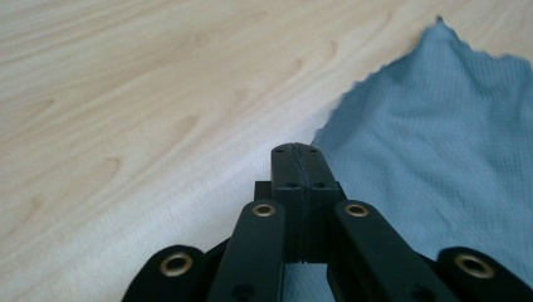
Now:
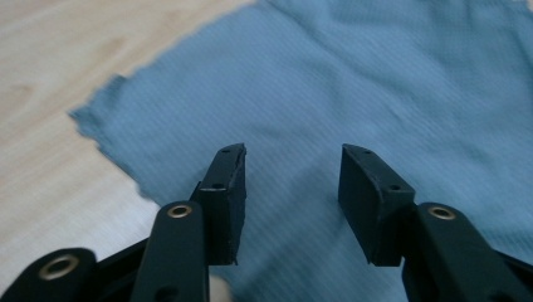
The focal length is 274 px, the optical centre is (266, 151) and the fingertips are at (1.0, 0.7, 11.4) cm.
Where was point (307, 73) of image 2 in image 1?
[364, 167]
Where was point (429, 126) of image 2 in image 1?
[475, 233]
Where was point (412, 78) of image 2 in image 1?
[462, 180]
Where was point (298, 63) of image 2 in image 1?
[357, 156]
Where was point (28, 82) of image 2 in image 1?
[118, 154]
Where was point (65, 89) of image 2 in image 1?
[149, 164]
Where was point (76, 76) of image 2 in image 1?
[158, 150]
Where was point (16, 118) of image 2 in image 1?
[110, 190]
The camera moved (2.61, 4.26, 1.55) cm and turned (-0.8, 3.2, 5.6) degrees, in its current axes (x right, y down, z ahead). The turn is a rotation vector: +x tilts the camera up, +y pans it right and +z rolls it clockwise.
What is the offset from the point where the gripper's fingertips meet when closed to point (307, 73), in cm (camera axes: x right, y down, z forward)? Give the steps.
Match in image 1: (364, 167)
Lens distortion: small
With the camera's turn undone = (364, 167) rotated by (0.8, -3.2, -5.6) degrees = (348, 154)
Disparity in y = 154 − 73 = 81 px
Pixels from centre = 154 − 151 = 3 px
Depth = (focal length × move down − pixels from centre × move ahead) / disparity = (274 × 4.26 − 3 × 1.55) / 81 = (1167.24 − 4.65) / 81 = 1162.59 / 81 = 14.4 cm
Right of the camera = (x − centre x) × depth / focal length = (307 − 266) × 14.4 / 274 = 2.2 cm
Down from the camera = (y − centre y) × depth / focal length = (73 − 151) × 14.4 / 274 = -4.1 cm
Offset = (right, down, depth) − fingertips = (2.2, -4.1, 14.4) − (1.0, 0.7, 11.4) = (1.2, -4.8, 3.0) cm
Would the fingertips close on that exact spot? no
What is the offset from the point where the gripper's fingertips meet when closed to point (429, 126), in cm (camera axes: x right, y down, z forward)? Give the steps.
Match in image 1: (475, 233)
Lens distortion: small
With the camera's turn undone = (475, 233) rotated by (0.8, -3.2, -5.6) degrees = (458, 207)
Disparity in y = 207 − 126 = 81 px
Pixels from centre = 207 − 151 = 56 px
Depth = (focal length × move down − pixels from centre × move ahead) / disparity = (274 × 4.26 − 56 × 1.55) / 81 = (1167.24 − 86.8) / 81 = 1080.44 / 81 = 13.3 cm
Right of the camera = (x − centre x) × depth / focal length = (429 − 266) × 13.3 / 274 = 7.9 cm
Down from the camera = (y − centre y) × depth / focal length = (126 − 151) × 13.3 / 274 = -1.2 cm
Offset = (right, down, depth) − fingertips = (7.9, -1.2, 13.3) − (1.0, 0.7, 11.4) = (6.9, -1.9, 1.9) cm
Would the fingertips close on that exact spot? no
